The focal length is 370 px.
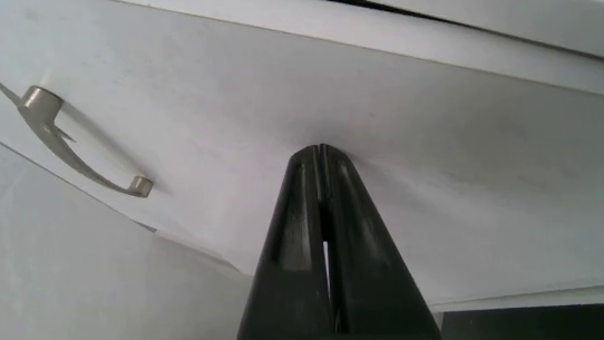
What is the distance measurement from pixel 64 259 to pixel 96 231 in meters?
0.11

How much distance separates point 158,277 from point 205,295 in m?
0.13

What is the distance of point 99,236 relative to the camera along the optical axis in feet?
3.09

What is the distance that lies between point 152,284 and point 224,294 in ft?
0.62

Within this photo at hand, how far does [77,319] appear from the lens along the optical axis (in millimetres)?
887

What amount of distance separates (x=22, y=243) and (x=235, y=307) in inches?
23.98

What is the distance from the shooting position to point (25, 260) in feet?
3.06

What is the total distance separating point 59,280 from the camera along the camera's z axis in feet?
3.00

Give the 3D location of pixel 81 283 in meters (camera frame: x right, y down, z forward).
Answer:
(-0.567, 0.293, 0.909)

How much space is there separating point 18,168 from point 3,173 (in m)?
0.05

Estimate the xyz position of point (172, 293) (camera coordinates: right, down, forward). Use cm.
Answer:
(-32.7, 31.0, 89.4)

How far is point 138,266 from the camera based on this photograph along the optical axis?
91.4 cm

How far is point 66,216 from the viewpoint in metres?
0.96

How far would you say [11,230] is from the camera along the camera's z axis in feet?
3.15

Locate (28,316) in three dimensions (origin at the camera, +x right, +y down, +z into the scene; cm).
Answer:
(-69.9, 37.4, 89.4)

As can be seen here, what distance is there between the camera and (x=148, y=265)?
91.7cm

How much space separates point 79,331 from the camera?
2.882 ft
